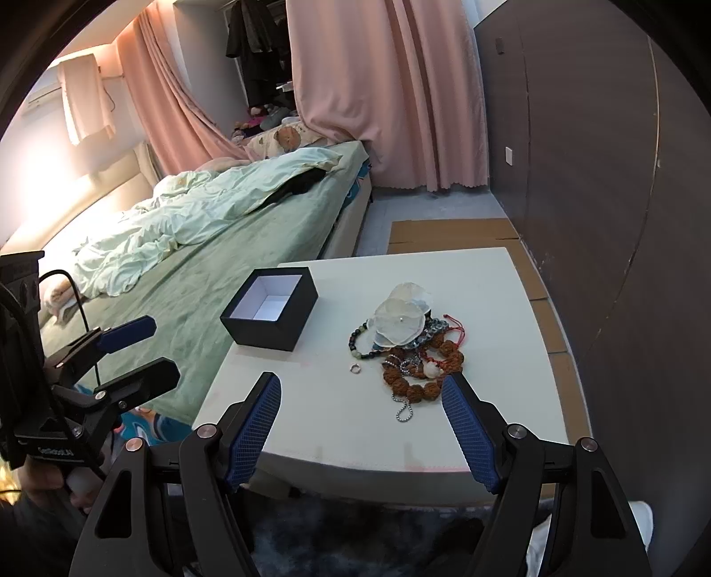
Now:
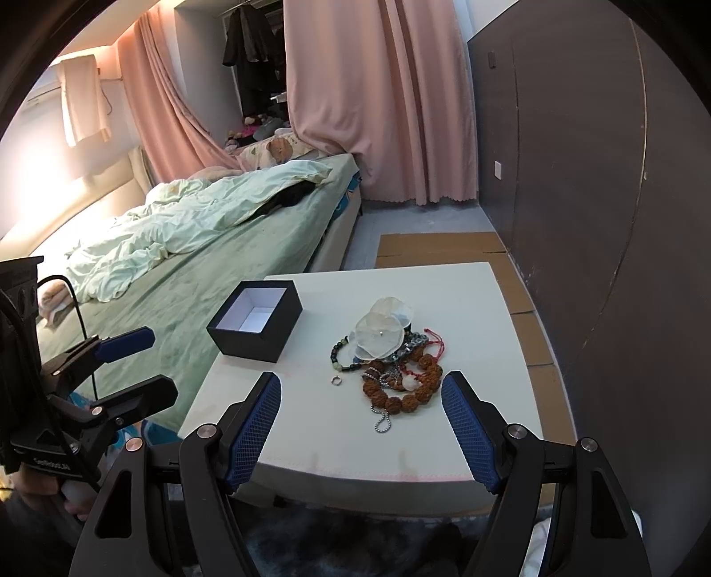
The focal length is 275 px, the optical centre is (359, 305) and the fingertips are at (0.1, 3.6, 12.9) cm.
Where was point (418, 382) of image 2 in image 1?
[439, 370]
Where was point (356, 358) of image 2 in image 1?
[376, 345]
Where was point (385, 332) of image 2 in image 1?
[405, 318]
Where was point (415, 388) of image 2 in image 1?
[437, 375]
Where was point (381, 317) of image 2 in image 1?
[400, 303]
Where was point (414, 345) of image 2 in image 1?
[435, 331]
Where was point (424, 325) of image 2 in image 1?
[443, 311]
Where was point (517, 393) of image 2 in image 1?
[536, 381]
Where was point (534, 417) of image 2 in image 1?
[554, 405]
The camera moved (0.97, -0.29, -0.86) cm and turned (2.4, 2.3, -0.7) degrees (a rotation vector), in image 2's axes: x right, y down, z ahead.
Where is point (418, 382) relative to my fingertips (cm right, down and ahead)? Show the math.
In image 1: (439, 370)
Lens distortion: small
Corrected for the turn = (439, 370) rotated by (-2.4, -2.3, 0.7) degrees = (427, 382)
Parallax in x = 427 − 418 = 9 px, too small to triangulate
Depth by eye ≈ 29.3 cm
Right of the camera ≈ 6.5 cm
Down from the camera ≈ 8.6 cm
Offset = (right, down, depth) − fingertips = (6.5, 8.6, 29.3) − (0.1, 3.6, 12.9) = (6.4, 5.0, 16.4) cm
If I closed now, would that point be between the fingertips? no
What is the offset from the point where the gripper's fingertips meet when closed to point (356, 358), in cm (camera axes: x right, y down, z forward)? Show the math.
In image 1: (376, 345)
Lens distortion: small
Corrected for the turn = (376, 345) rotated by (-2.4, -2.3, 0.7) degrees = (364, 357)
Parallax in x = 364 − 356 = 8 px, too small to triangulate
Depth by eye ≈ 33.2 cm
Right of the camera = (x − centre x) × depth ÷ focal length = (356 − 359) × 33.2 ÷ 275 = -0.4 cm
Down from the camera = (y − centre y) × depth ÷ focal length = (358 − 305) × 33.2 ÷ 275 = 6.4 cm
Offset = (right, down, depth) − fingertips = (-0.4, 6.4, 33.2) − (0.1, 3.6, 12.9) = (-0.5, 2.8, 20.3) cm
If I closed now, would that point be between the fingertips? no
